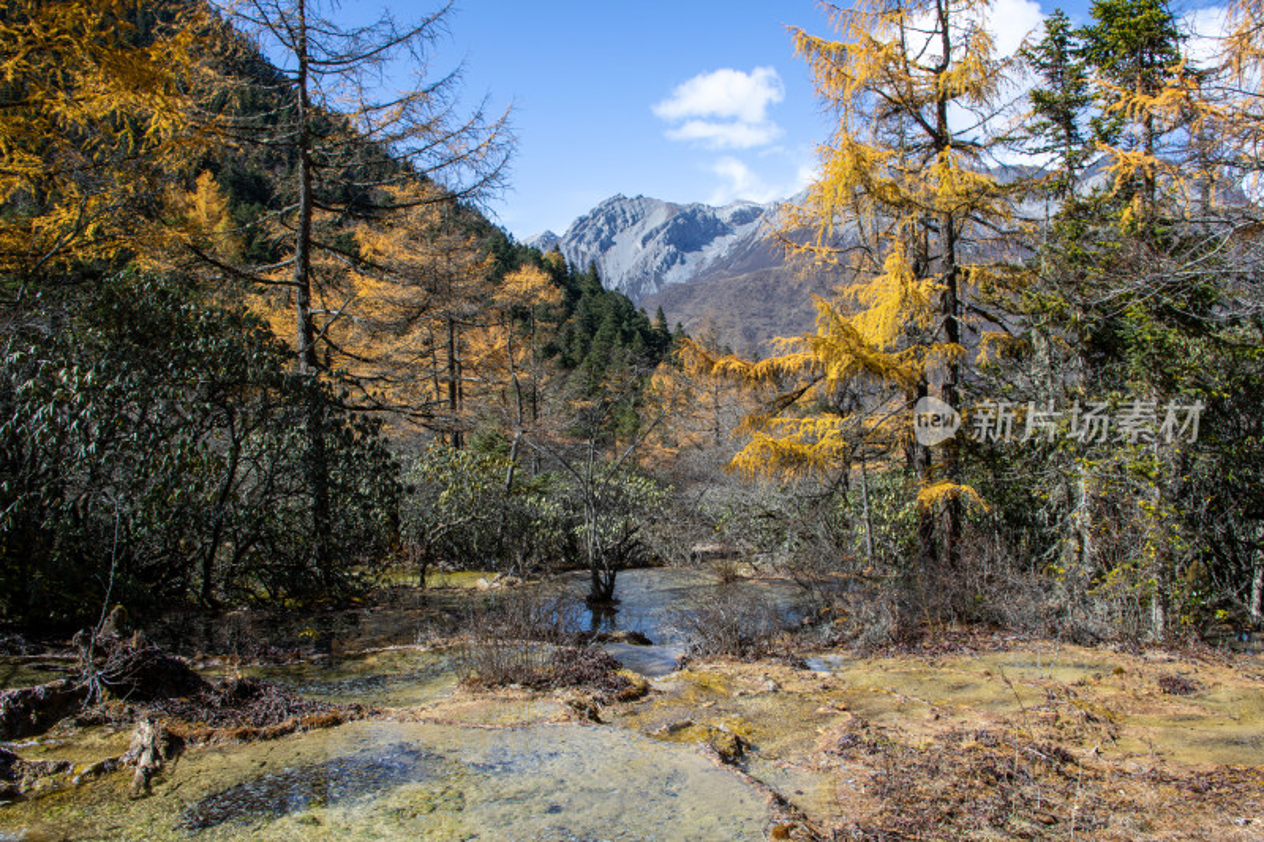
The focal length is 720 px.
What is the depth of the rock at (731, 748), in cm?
466.8
